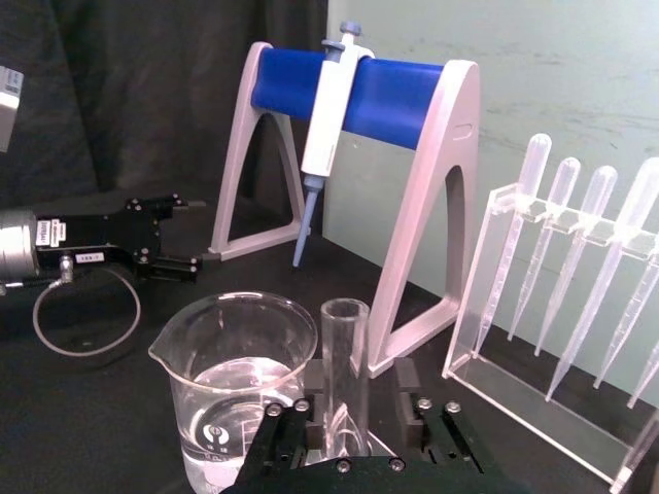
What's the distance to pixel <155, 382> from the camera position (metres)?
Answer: 0.362
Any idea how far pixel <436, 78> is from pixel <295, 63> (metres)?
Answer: 0.181
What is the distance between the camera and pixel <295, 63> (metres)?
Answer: 0.438
